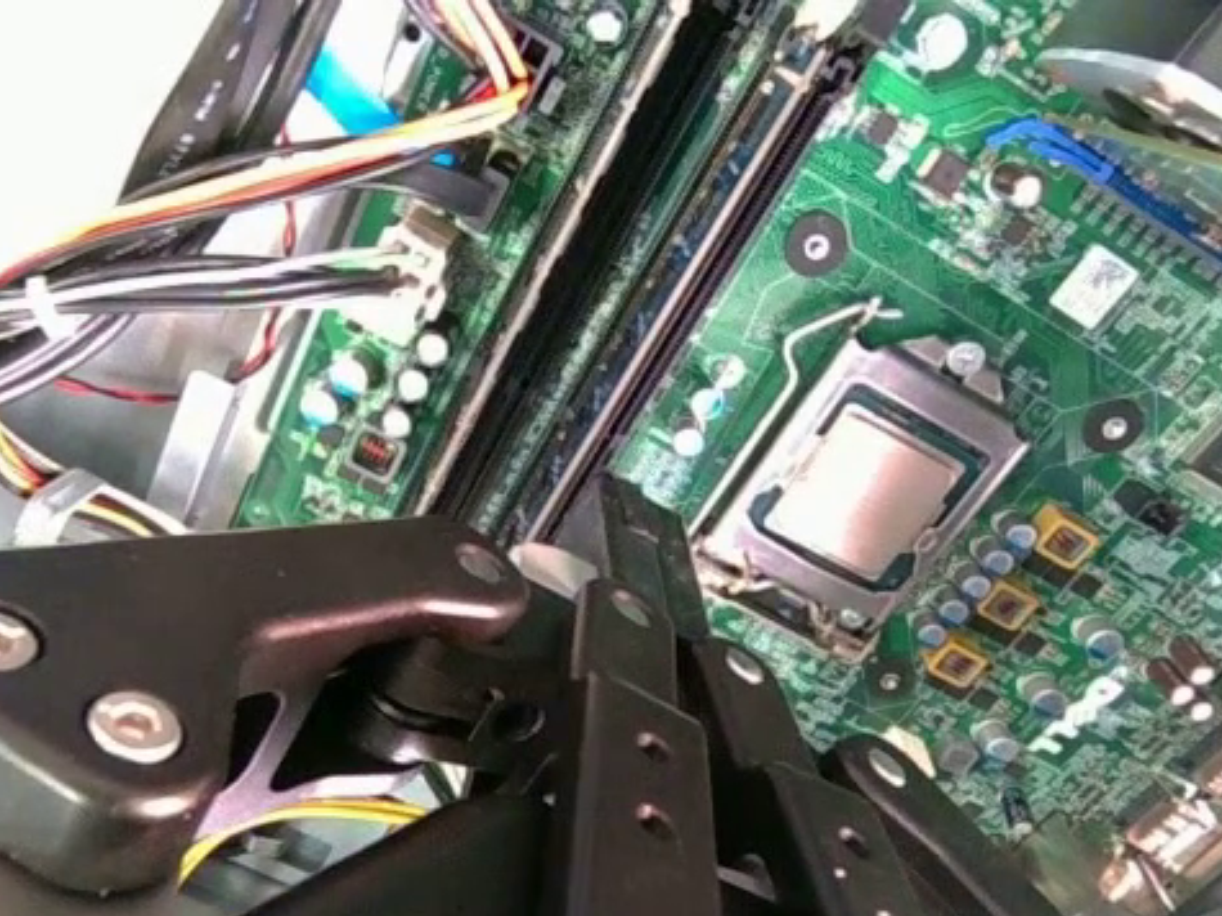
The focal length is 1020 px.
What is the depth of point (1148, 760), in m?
0.26
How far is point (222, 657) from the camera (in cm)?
8.5
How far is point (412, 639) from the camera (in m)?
0.11
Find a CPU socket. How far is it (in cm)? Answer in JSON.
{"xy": [837, 508], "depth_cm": 21.9}
